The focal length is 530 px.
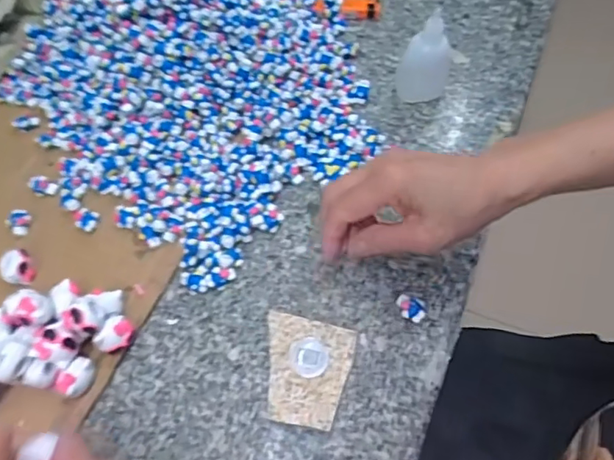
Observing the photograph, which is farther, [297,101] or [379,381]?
[297,101]

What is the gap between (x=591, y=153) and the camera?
325mm

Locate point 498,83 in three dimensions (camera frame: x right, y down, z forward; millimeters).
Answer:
(179, -137, 507)

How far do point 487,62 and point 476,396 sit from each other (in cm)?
31.4

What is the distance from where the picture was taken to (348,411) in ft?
1.142

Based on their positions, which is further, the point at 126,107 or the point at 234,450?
the point at 126,107

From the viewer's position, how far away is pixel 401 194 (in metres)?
0.334

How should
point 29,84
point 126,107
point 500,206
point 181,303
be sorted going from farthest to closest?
point 29,84 → point 126,107 → point 181,303 → point 500,206

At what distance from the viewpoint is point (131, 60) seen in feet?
1.510

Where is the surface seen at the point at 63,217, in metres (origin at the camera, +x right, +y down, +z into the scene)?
(-0.194, -0.010, 0.414)

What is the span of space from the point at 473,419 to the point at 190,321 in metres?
0.253

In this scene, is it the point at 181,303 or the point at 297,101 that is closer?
the point at 181,303

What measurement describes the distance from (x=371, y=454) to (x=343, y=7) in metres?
0.424

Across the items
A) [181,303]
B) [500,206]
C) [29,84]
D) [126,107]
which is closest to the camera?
[500,206]

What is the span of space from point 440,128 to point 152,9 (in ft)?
0.897

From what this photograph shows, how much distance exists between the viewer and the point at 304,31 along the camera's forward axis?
510mm

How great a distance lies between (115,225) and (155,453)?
175mm

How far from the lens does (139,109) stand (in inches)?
17.91

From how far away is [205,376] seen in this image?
0.359 metres

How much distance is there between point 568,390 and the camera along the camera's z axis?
0.429m

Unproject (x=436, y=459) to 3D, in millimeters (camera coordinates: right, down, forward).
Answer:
(107, 190, 440)

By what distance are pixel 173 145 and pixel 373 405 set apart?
0.261 metres

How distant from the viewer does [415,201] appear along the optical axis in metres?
0.334
